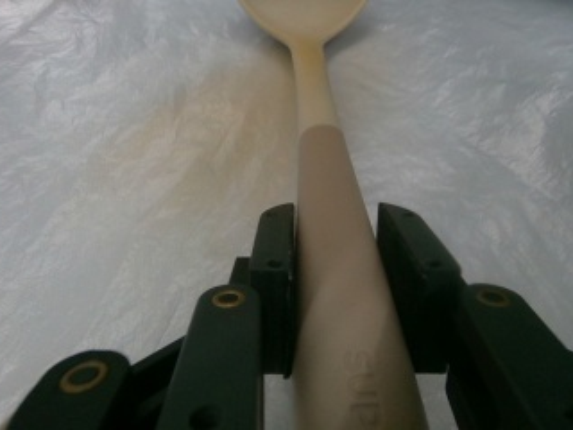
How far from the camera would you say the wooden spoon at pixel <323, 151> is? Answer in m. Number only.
0.139
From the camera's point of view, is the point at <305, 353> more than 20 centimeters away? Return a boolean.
false
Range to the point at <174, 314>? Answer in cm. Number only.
12.1
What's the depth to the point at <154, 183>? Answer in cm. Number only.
16.0
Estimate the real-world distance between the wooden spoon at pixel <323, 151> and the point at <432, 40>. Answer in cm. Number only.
13.3
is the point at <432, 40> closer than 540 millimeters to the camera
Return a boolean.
true
